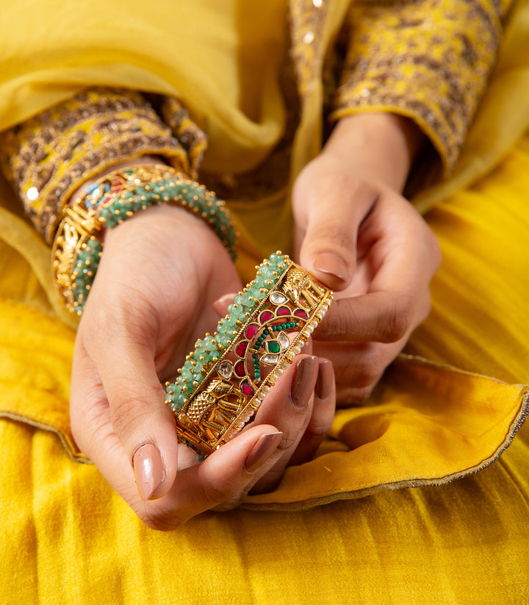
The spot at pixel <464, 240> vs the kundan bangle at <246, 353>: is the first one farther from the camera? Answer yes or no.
Yes.
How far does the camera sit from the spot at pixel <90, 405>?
268 mm.
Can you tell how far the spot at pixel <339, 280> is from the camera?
259 mm.
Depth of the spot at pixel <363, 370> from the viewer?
289 mm.
